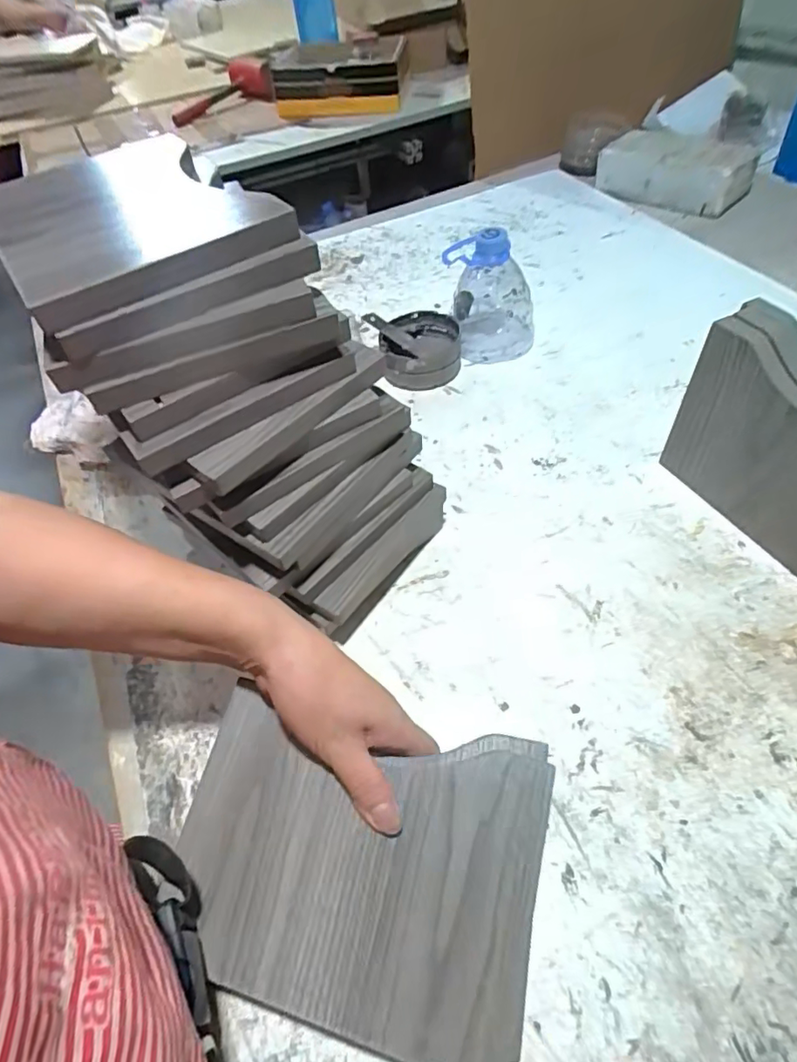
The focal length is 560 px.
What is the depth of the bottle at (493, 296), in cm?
61.3
